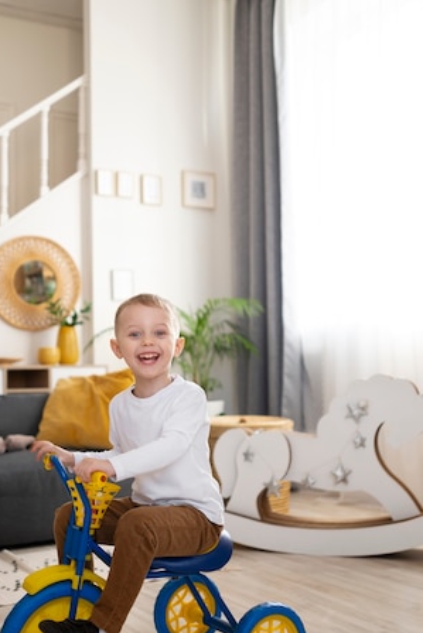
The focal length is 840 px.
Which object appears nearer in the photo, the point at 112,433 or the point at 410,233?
the point at 112,433

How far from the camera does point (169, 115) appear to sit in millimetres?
5889

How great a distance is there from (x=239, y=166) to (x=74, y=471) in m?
4.22

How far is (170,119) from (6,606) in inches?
157

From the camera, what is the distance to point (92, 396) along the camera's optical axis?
12.8 feet

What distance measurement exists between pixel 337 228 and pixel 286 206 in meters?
0.54

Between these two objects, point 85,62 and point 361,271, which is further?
point 85,62

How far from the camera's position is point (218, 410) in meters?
5.07

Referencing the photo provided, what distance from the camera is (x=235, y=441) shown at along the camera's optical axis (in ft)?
11.5

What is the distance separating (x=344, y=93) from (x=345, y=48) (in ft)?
0.86

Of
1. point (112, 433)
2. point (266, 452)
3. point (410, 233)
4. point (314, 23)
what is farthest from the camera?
point (314, 23)

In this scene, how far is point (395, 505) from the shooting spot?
3.29 meters

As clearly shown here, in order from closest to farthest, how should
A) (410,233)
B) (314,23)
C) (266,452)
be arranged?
1. (266,452)
2. (410,233)
3. (314,23)

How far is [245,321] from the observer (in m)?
5.74

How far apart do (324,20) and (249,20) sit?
0.83 m

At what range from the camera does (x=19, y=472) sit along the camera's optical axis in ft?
11.3

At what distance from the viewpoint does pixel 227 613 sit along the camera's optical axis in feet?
6.56

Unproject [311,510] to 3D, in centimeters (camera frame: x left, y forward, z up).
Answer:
(-51, 430, -100)

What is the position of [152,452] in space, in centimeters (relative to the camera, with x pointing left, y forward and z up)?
(13, 180, -29)

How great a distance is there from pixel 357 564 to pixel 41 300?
3.01 metres

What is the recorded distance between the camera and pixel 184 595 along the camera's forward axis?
7.21ft

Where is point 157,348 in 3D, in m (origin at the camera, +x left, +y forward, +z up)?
(0.12, 1.92, -0.07)
